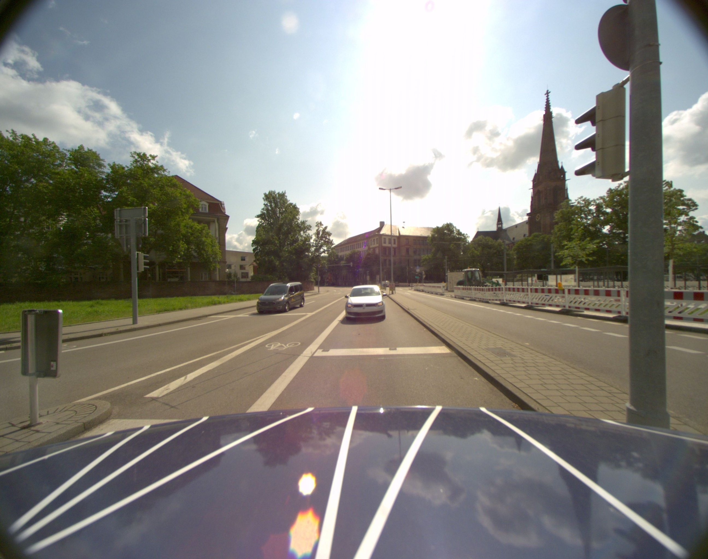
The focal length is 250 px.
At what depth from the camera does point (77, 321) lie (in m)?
11.7

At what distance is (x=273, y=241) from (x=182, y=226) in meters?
23.0

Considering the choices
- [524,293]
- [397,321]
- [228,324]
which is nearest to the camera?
[397,321]

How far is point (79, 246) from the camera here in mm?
31055

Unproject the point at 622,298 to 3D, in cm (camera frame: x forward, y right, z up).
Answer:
(880, 946, -57)

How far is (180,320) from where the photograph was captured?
1268cm

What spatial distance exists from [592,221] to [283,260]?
7249 centimetres

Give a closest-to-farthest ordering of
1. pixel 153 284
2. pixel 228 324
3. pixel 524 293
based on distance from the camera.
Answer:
pixel 228 324 < pixel 524 293 < pixel 153 284

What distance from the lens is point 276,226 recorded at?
53.9 metres

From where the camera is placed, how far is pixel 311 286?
5669cm

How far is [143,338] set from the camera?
29.6 feet

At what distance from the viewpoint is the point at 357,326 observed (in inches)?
368

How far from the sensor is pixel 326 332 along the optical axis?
8.70m

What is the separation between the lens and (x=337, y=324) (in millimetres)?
10108

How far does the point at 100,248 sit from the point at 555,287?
5246 cm

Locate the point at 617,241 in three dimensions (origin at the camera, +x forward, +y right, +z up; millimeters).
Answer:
(50526, 53220, 8318)

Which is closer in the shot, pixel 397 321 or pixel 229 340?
pixel 229 340

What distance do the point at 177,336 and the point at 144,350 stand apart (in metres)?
1.95

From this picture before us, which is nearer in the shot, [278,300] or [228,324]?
[228,324]

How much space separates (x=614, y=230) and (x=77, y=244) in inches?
3336

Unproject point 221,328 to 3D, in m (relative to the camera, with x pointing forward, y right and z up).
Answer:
(10.72, -5.77, -2.00)

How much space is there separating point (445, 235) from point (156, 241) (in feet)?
239

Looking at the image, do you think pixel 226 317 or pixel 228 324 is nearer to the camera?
pixel 228 324
